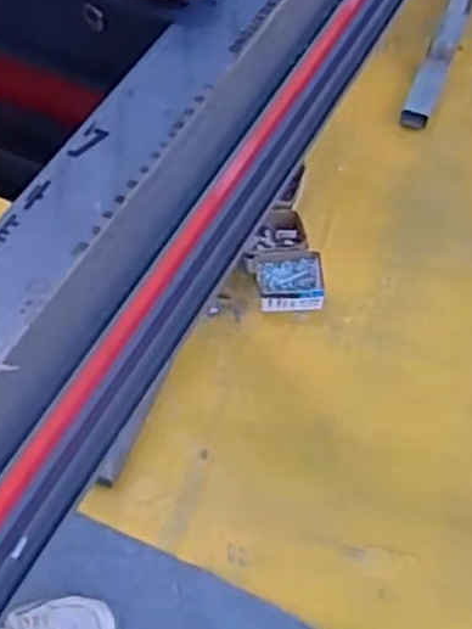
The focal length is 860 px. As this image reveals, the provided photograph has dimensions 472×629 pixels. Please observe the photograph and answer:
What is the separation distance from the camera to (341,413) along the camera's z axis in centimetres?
140.1

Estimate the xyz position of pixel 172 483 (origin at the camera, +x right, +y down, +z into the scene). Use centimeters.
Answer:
(-9.8, 25.8, 132.6)

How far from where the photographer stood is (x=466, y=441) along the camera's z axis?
4.513ft

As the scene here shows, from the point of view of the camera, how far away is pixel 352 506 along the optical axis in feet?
4.30

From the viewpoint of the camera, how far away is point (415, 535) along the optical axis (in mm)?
1282

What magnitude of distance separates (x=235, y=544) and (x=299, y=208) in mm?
644

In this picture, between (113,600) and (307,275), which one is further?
(307,275)

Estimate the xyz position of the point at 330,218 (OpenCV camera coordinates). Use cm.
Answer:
(17.5, -17.9, 160.5)

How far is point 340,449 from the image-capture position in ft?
4.49

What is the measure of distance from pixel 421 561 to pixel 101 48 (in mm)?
1105

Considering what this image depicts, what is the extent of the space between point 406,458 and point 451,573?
18.6cm

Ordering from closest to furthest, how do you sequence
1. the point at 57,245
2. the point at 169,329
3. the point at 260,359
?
the point at 57,245
the point at 169,329
the point at 260,359

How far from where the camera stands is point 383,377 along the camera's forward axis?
143.4 cm

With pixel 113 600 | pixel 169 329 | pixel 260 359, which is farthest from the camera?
pixel 260 359

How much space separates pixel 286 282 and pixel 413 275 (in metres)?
0.24

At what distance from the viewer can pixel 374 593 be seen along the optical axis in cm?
122.8

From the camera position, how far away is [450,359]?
145.0 cm

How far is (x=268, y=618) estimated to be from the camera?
3.973 feet

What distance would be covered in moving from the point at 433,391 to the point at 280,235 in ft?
1.26

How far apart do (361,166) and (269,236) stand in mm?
267

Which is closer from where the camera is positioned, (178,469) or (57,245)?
(57,245)

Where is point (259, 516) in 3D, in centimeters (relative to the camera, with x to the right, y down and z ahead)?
(3.5, 30.2, 130.3)
